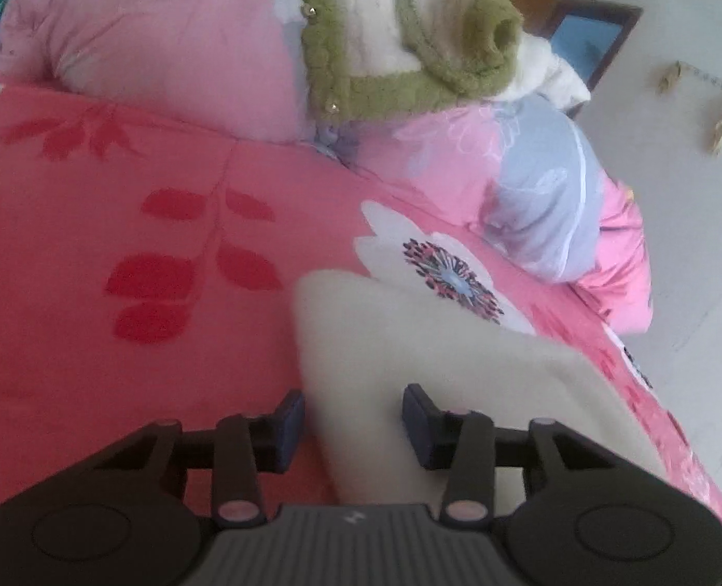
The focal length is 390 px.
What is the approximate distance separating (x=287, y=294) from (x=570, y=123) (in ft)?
1.757

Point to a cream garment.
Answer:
(428, 347)

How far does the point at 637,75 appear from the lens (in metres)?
1.404

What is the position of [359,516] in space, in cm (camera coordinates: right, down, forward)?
(0.0, 3.9, 5.9)

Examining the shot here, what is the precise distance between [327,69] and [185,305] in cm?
33.4

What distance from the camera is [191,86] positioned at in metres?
0.325

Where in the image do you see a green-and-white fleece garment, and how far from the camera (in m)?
[376, 47], 0.371 m

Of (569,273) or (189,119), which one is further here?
(569,273)

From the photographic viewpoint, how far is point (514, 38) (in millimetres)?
320

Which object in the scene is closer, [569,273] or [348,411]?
[348,411]

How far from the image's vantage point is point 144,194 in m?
0.241

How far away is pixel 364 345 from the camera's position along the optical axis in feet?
0.587

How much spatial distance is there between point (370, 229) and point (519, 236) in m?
0.305

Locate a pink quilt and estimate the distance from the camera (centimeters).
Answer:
(153,58), 28.7 centimeters

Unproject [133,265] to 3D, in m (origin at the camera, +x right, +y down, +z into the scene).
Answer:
(-0.123, -0.016, 0.184)

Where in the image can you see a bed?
[90, 264]

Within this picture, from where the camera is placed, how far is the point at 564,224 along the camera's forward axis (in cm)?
54.8

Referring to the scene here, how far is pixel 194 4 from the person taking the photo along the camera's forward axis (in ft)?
0.939

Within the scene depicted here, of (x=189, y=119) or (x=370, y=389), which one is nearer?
(x=370, y=389)

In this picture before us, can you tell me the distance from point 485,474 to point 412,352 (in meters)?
0.114

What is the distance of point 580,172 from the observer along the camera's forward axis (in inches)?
19.96
